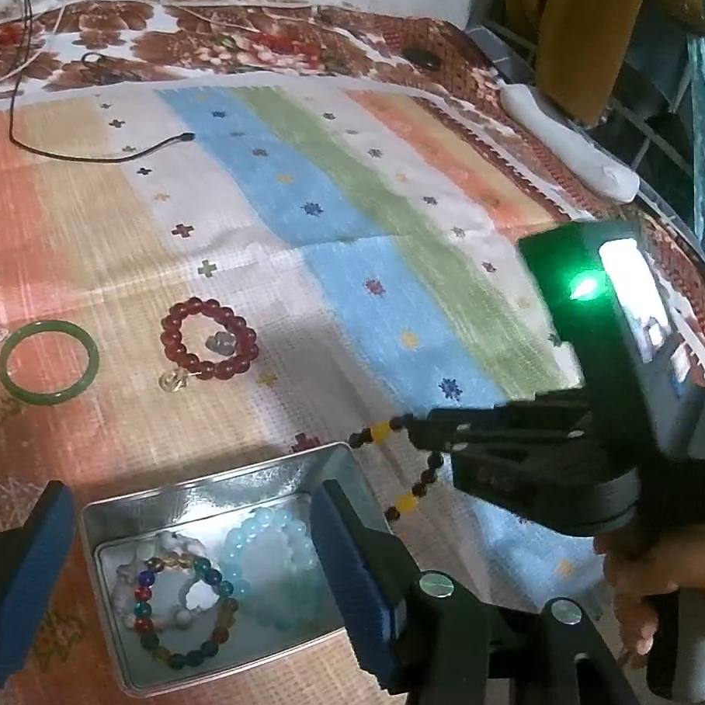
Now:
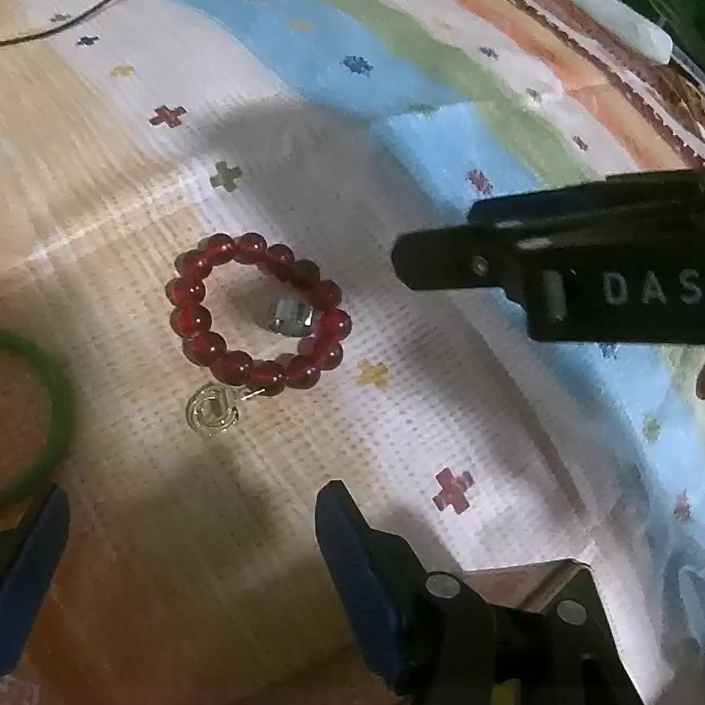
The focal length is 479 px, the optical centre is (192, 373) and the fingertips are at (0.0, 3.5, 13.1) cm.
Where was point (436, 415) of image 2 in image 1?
[301, 404]
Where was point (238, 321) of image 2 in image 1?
[195, 340]
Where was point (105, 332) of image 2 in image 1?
[126, 335]
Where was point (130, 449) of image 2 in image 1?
[127, 389]
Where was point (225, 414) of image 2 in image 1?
[179, 383]
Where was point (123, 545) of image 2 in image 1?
[112, 430]
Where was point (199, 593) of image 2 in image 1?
[145, 461]
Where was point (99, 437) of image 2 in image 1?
[111, 380]
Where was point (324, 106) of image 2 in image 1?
[279, 234]
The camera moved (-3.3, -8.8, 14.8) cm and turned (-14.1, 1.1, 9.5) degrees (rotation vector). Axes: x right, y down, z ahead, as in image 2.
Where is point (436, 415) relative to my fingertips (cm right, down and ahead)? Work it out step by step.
Match in image 1: (301, 404)
Lens distortion: too large to triangulate
Depth ≈ 17.5 cm
Right of the camera ≈ 9.9 cm
Down from the camera ≈ 1.7 cm
Offset = (right, down, depth) − fingertips = (9.9, 1.7, 17.5) − (0.0, 3.5, 13.1) = (9.9, -1.8, 4.4) cm
Between the fingers? no
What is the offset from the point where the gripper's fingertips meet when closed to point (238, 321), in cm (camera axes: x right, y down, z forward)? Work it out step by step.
Match in image 1: (195, 340)
Lens distortion: small
With the camera's turn undone = (195, 340) rotated by (14.1, -1.1, -9.5) degrees = (170, 218)
Disparity in y = 218 − 321 = -103 px
Pixels from centre = 218 − 373 = -155 px
Depth = (focal length × move down − pixels from centre × move ahead) ÷ disparity = (479 × (-8.8) − (-155) × 14.8) ÷ (-103) = (-4215.2 − (-2294)) ÷ (-103) = -1921.2 ÷ (-103) = 18.7 cm
Right of the camera = (x − centre x) × depth ÷ focal length = (238 − 192) × 18.7 ÷ 479 = 1.8 cm
Down from the camera = (y − centre y) × depth ÷ focal length = (321 − 373) × 18.7 ÷ 479 = -2.0 cm
Offset = (right, down, depth) − fingertips = (1.8, -2.0, 18.7) − (0.0, 3.5, 13.1) = (1.8, -5.5, 5.6) cm
Between the fingers? no
